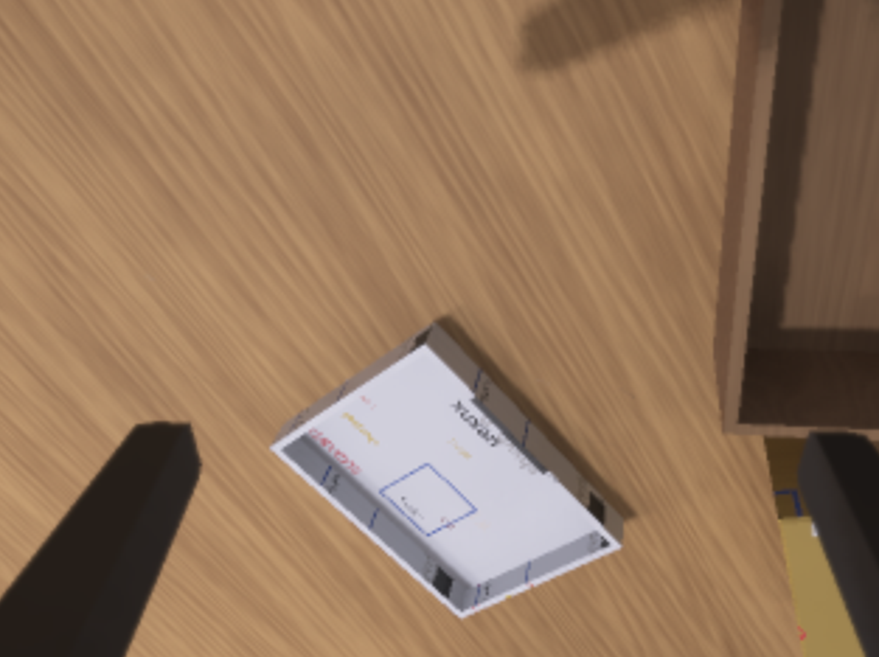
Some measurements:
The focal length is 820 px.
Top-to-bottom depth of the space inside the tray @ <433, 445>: 9 millimetres
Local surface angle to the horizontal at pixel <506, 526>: 0°
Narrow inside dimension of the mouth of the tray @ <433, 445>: 57 millimetres
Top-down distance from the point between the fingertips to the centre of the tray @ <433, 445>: 96 millimetres
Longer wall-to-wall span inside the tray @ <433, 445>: 78 millimetres
